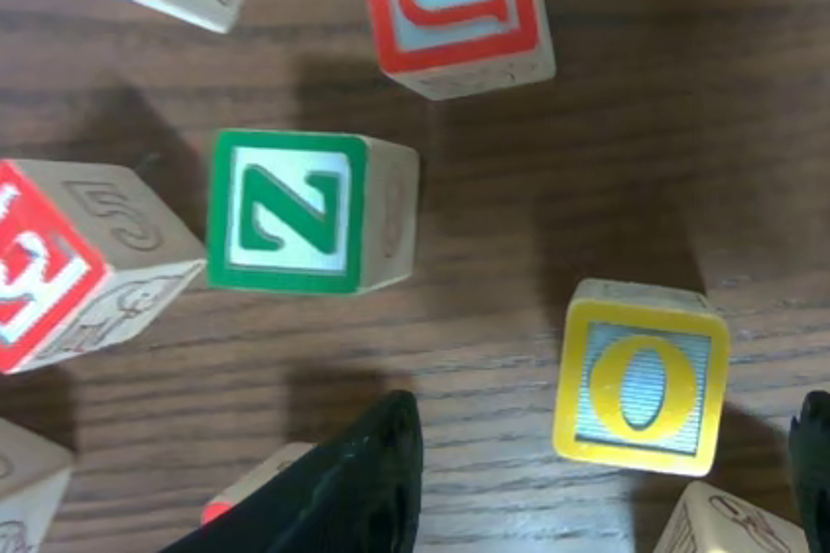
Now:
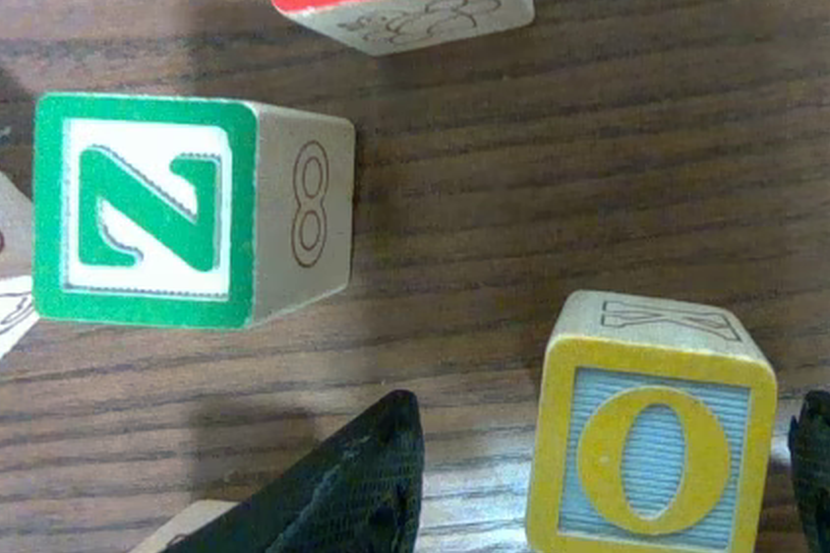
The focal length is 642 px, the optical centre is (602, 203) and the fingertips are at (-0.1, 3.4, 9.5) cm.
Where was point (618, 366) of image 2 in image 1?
[618, 321]
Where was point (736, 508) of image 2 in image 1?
[702, 425]
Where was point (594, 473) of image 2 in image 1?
[601, 397]
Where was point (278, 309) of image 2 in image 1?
[373, 285]
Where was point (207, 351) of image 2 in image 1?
[300, 325]
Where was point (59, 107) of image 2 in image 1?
[229, 138]
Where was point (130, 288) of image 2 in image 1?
[275, 266]
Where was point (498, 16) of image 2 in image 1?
[531, 74]
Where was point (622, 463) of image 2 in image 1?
[620, 390]
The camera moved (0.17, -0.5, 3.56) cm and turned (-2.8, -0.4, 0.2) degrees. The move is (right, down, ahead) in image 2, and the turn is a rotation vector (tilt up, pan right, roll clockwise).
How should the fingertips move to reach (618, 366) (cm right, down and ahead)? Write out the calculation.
Match in image 1: (618, 321)
Lens distortion: small
With the camera's turn undone = (618, 321) rotated by (2.8, 0.4, -0.2) degrees = (623, 289)
Parallax in y = 289 − 366 = -77 px
Pixels from centre = 289 − 203 = 86 px
Depth = (focal length × move down − pixels from centre × move ahead) / parallax = (642 × (-0.5) − 86 × 3.56) / (-77) = (-321 − 306.16) / (-77) = -627.16 / (-77) = 8.1 cm
Right of the camera = (x − centre x) × depth / focal length = (618 − 602) × 8.1 / 642 = 0.2 cm
Down from the camera = (y − centre y) × depth / focal length = (366 − 203) × 8.1 / 642 = 2.1 cm
From the fingertips = (right, down, depth) − fingertips = (0.2, 2.1, 8.1) − (-0.1, 3.4, 9.5) = (0.3, -1.3, -1.4) cm
Would the fingertips close on that exact spot? maybe
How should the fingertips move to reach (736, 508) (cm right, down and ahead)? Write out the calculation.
Match in image 1: (702, 425)
Lens distortion: small
With the camera's turn undone = (702, 425) rotated by (2.8, 0.4, -0.2) degrees = (706, 390)
Parallax in y = 390 − 508 = -118 px
Pixels from centre = 390 − 203 = 187 px
Depth = (focal length × move down − pixels from centre × move ahead) / parallax = (642 × (-0.5) − 187 × 3.56) / (-118) = (-321 − 665.72) / (-118) = -986.72 / (-118) = 8.4 cm
Right of the camera = (x − centre x) × depth / focal length = (736 − 602) × 8.4 / 642 = 1.8 cm
Down from the camera = (y − centre y) × depth / focal length = (508 − 203) × 8.4 / 642 = 4.0 cm
From the fingertips = (right, down, depth) − fingertips = (1.8, 4.0, 8.4) − (-0.1, 3.4, 9.5) = (1.9, 0.6, -1.1) cm
Would the fingertips close on that exact spot? yes
